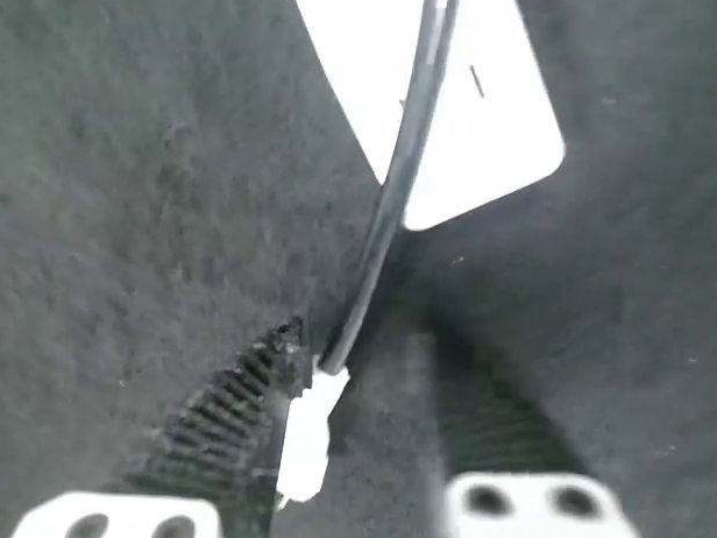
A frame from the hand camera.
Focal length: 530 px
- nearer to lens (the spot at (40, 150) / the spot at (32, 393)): the spot at (40, 150)
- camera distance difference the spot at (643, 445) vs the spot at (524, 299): 2.1cm
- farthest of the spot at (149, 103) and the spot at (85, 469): the spot at (85, 469)
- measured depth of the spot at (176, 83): 10.4cm
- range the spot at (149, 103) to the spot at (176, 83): 0.7cm
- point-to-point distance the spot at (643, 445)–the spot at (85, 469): 15.8cm
